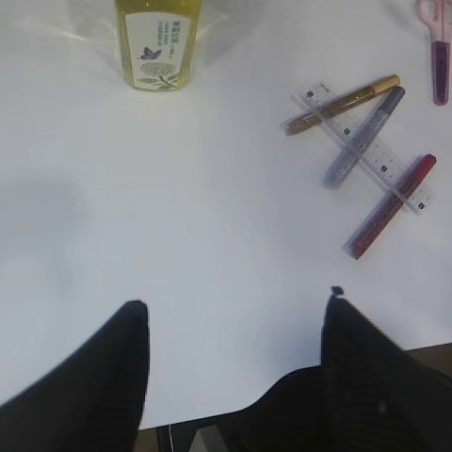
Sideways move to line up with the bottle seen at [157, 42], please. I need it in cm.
5 centimetres to the left
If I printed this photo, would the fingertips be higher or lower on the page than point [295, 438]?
higher
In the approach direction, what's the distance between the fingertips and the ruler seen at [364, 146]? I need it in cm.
roughly 34 centimetres
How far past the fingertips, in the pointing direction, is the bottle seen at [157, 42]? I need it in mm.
roughly 258 millimetres
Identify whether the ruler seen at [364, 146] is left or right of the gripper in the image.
right
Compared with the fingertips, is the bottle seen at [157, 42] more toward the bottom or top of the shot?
top
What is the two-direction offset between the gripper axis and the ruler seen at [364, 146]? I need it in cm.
13 centimetres to the right, then 3 centimetres down
